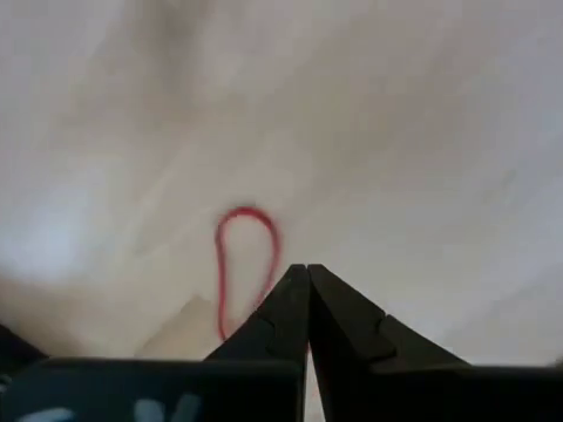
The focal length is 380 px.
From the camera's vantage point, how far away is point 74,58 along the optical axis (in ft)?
0.445

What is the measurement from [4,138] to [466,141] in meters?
0.182

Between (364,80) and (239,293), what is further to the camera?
(239,293)

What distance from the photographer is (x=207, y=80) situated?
0.441ft

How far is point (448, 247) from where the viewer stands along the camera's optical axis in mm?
153

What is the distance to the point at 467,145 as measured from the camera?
0.135 meters

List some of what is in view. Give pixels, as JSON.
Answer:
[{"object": "red rubber band", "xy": [248, 240]}]

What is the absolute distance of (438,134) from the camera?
135mm

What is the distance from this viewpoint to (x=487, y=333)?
169 millimetres

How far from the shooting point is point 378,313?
0.074 metres

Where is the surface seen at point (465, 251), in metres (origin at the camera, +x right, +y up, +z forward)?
(0.072, -0.016, 0.153)

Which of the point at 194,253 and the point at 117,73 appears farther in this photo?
the point at 194,253

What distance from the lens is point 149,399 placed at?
35mm

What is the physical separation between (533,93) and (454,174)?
0.111 ft

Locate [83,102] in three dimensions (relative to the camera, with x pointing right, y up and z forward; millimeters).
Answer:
(-77, 42, 142)

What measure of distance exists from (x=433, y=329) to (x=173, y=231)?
12.2 cm

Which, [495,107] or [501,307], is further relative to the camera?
[501,307]
